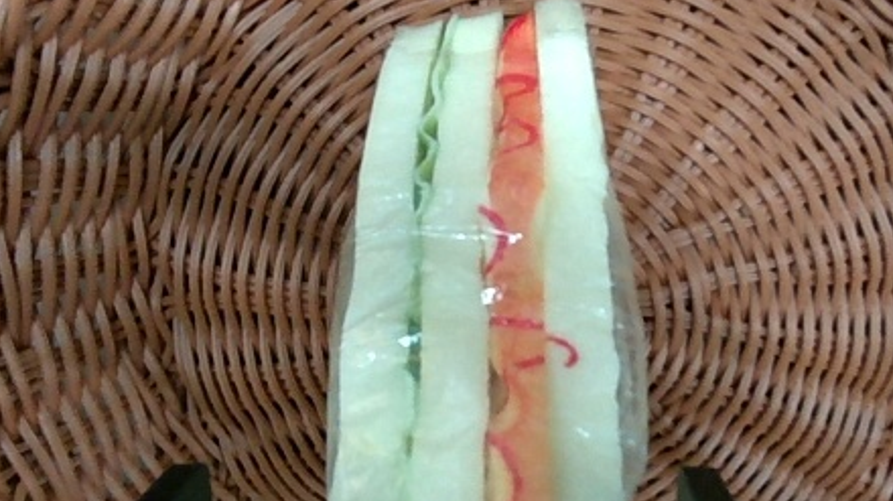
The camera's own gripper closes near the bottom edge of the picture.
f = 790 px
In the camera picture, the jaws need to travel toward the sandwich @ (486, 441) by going up.
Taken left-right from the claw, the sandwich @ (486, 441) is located 0.3 in to the right.
